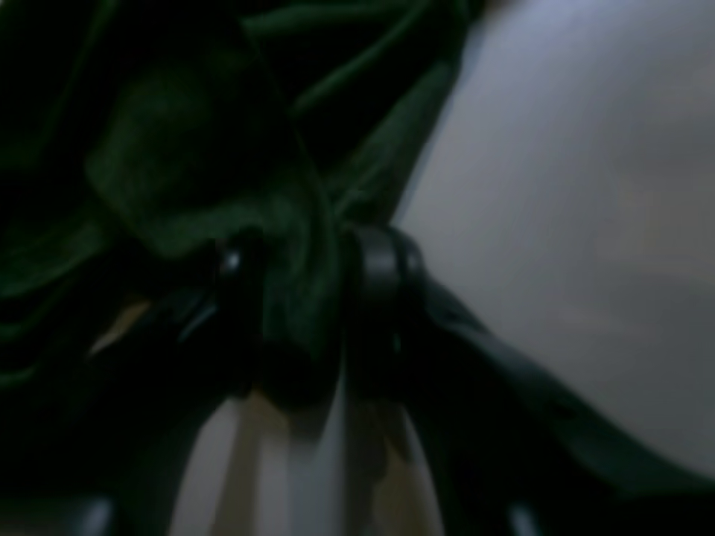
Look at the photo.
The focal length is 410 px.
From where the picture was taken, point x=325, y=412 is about 4.5in away.
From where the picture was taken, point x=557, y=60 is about 4.4in away.
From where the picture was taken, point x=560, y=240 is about 4.1in away.
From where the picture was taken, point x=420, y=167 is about 4.6in away.
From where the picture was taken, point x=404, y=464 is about 4.2in away.
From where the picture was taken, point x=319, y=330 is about 4.1in away.
